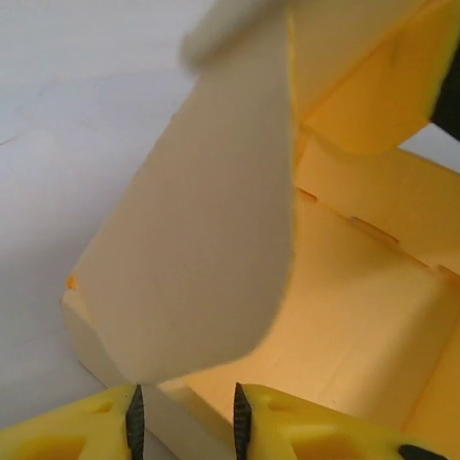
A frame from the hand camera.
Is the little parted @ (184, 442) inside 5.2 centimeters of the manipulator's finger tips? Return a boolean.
True
